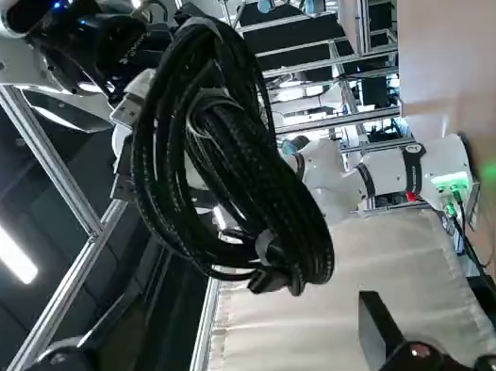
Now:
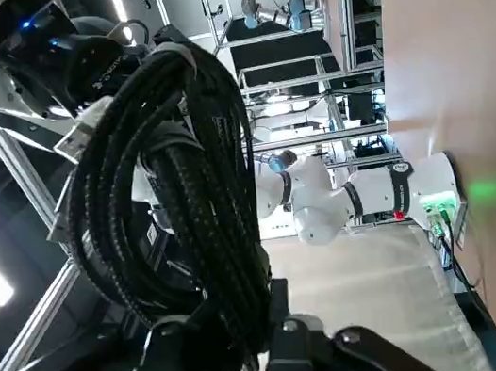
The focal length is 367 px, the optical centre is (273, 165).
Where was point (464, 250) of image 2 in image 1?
[476, 231]
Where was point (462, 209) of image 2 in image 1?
[475, 190]
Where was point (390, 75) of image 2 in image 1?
[406, 57]
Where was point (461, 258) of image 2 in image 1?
[473, 238]
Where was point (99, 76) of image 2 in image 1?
[124, 53]
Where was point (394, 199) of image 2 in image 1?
[406, 179]
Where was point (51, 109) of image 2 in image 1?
[80, 85]
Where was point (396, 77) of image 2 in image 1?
[411, 59]
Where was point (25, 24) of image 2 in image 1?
[56, 5]
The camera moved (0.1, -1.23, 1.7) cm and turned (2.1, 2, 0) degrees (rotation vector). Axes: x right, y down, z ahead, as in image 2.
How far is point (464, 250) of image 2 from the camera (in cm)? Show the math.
Match in image 1: (476, 231)
Lens distortion: small
Without the rotation = (476, 231) rotated by (-2.1, -2, 0) degrees = (461, 244)
Shift in y = 244 - 250 = -6 px, too small to triangulate
Depth by eye ≈ 86.9 cm
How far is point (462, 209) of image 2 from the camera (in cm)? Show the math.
Match in image 1: (475, 190)
Lens distortion: small
Without the rotation = (475, 190) rotated by (-2.1, -2, 0) degrees = (459, 203)
Shift in y = 203 - 209 = -6 px, too small to triangulate
Depth by eye ≈ 82.8 cm
